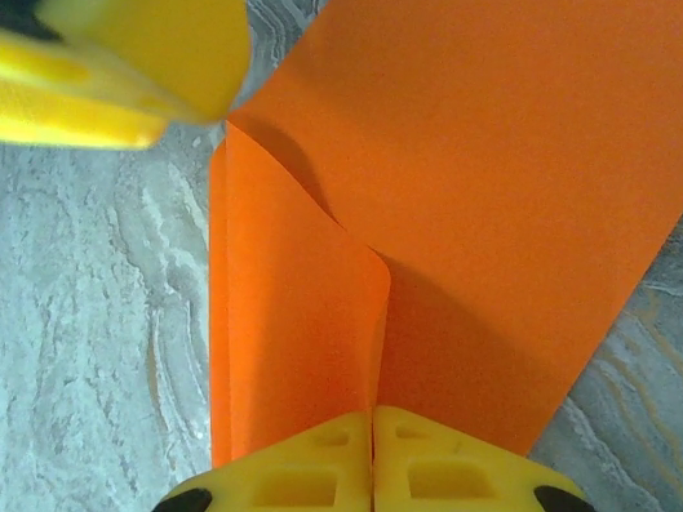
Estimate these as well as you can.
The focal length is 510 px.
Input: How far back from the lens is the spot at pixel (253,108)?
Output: The camera is 12.9 centimetres from the spot at pixel (253,108).
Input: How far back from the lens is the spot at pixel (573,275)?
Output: The camera is 9.1 centimetres from the spot at pixel (573,275).
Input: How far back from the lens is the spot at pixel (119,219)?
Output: The camera is 13.7 centimetres from the spot at pixel (119,219).
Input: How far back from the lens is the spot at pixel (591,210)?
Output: The camera is 9.2 centimetres from the spot at pixel (591,210).
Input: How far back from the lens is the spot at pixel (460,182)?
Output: The camera is 10.3 centimetres from the spot at pixel (460,182).
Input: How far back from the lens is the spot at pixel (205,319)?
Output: The camera is 11.9 centimetres from the spot at pixel (205,319).
